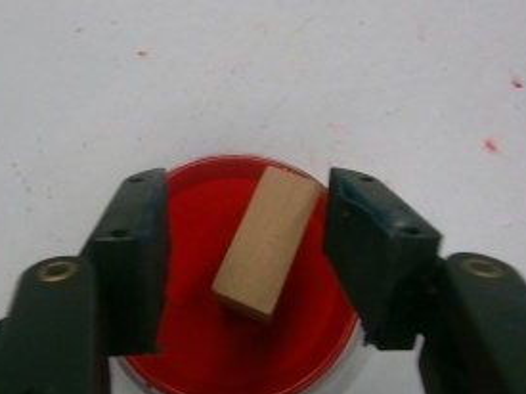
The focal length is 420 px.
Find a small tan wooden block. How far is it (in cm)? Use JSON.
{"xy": [266, 240], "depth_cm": 10.1}
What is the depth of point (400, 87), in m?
0.15
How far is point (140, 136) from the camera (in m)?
0.15
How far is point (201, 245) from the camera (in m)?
0.13
